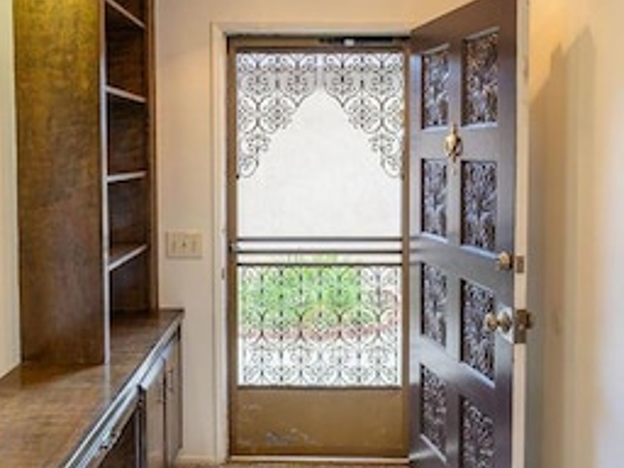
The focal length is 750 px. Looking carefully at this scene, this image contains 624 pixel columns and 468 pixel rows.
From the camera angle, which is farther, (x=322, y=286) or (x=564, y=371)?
(x=322, y=286)

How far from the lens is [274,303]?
3.65 meters

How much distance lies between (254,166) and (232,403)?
1.14 metres

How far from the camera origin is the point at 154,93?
3325mm

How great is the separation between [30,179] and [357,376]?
1850 millimetres

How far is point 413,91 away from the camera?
3.34m

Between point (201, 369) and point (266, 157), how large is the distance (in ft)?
3.37

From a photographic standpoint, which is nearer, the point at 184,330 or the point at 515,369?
the point at 515,369

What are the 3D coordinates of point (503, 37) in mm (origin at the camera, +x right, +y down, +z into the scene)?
(632, -653, 2448)

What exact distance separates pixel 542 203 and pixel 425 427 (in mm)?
1250

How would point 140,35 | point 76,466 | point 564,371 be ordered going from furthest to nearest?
1. point 140,35
2. point 564,371
3. point 76,466

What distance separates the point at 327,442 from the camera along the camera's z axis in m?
3.70

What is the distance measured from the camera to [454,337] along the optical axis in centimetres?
300

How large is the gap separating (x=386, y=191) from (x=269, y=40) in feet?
2.95

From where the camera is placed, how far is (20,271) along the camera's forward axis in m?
2.59

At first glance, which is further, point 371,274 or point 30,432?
point 371,274

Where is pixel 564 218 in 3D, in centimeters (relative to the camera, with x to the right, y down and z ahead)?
(81, -6, 241)

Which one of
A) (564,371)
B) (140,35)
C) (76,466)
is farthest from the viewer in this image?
(140,35)

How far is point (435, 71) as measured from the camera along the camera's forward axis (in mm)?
3126

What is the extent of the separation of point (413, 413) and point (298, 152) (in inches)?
51.3

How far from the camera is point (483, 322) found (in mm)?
2775

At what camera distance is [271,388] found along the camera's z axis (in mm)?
3682

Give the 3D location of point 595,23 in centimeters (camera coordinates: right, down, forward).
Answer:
(81, -61, 212)
